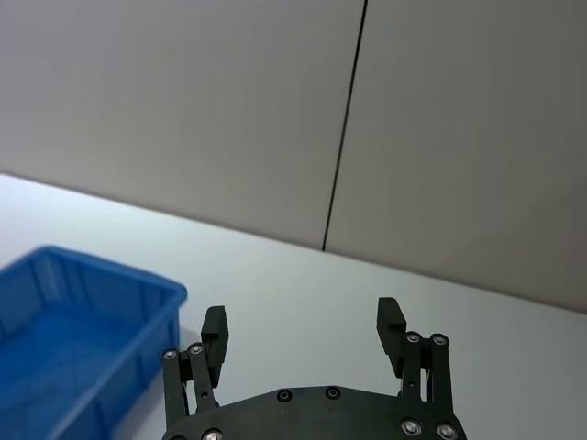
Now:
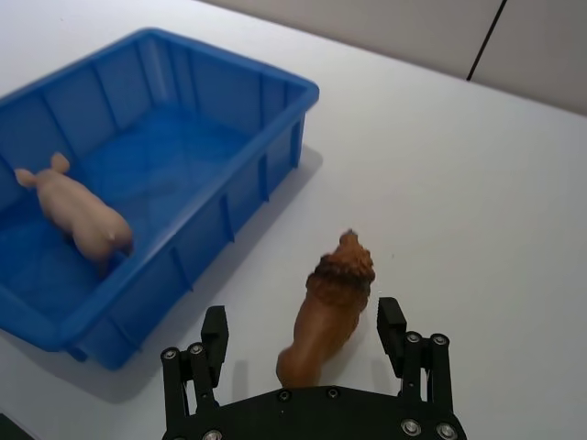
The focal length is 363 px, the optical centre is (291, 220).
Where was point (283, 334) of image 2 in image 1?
out of view
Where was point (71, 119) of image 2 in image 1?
out of view
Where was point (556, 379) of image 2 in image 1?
out of view
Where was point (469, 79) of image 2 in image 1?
[323, 249]
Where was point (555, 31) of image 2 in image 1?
[367, 219]
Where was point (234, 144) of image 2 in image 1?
[120, 336]
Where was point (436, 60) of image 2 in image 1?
[295, 237]
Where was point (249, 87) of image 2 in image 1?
[131, 290]
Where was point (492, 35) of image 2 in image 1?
[328, 221]
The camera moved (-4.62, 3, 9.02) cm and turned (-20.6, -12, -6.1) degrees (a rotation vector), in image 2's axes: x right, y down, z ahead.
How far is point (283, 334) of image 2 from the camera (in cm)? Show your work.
Same point in image 1: out of view, so can't triangulate
Depth ≈ 22.4 cm
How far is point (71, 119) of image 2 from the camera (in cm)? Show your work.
Same point in image 1: out of view, so can't triangulate
Depth ≈ 28.0 cm
